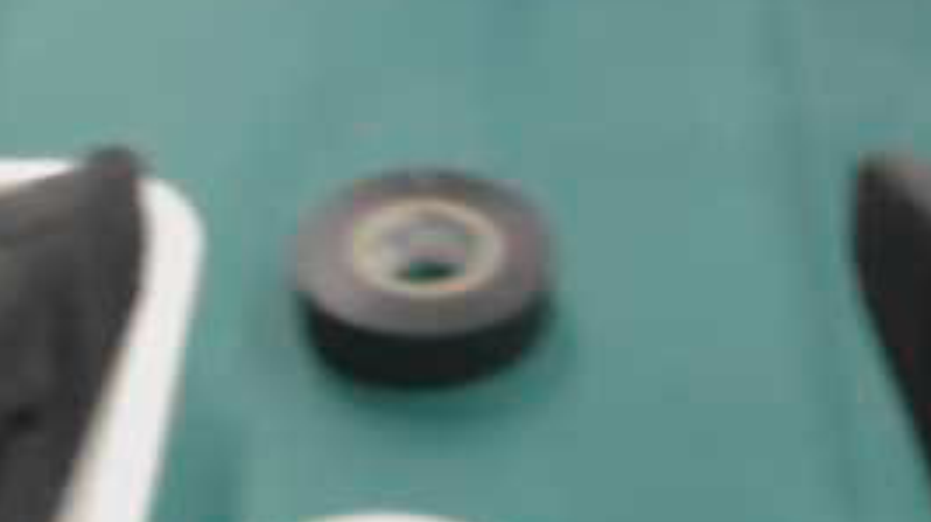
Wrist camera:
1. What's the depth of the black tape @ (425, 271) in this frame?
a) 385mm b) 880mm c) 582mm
c)
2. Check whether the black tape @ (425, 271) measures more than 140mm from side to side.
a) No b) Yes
a)
